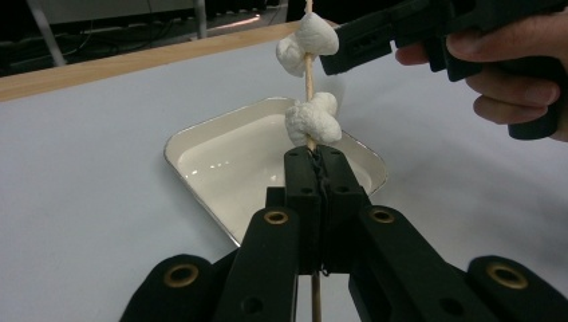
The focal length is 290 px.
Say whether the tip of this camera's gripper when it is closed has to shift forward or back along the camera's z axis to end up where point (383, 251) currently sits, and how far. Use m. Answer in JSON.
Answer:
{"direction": "back", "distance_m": 0.053}

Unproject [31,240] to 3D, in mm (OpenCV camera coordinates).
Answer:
(-167, 52, 191)

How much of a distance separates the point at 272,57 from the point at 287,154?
349mm

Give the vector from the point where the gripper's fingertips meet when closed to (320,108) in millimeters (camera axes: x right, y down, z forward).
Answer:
(7, -32, 19)

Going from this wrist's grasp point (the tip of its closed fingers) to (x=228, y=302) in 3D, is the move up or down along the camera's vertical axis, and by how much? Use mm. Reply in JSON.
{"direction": "down", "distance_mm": 16}

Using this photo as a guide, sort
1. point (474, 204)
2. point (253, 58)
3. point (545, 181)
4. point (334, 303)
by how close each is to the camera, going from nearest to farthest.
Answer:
1. point (334, 303)
2. point (474, 204)
3. point (545, 181)
4. point (253, 58)

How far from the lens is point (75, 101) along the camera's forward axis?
0.303 m

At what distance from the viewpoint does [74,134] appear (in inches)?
10.51

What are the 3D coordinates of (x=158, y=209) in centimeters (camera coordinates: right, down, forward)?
(-9.4, 3.6, 21.8)

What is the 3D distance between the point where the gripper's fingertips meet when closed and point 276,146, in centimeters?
17.0

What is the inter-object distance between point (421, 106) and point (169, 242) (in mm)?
328

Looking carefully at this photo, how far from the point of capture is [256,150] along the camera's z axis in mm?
274

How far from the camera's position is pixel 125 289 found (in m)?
0.175

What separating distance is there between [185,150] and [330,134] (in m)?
0.175

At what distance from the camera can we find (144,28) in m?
1.847

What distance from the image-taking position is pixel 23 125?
26.9 cm

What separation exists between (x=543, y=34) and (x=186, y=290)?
189 mm

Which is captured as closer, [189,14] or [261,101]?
[261,101]

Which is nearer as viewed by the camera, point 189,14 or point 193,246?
point 193,246

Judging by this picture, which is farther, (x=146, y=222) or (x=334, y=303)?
(x=146, y=222)

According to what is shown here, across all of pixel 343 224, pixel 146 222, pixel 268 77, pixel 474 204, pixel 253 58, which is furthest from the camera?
pixel 253 58

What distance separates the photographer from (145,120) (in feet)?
0.959

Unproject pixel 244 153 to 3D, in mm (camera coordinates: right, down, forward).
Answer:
(-37, -7, 269)

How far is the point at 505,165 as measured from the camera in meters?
0.300

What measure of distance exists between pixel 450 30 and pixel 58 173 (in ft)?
0.944

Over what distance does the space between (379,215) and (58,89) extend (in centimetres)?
41.5

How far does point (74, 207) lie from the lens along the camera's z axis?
212 millimetres
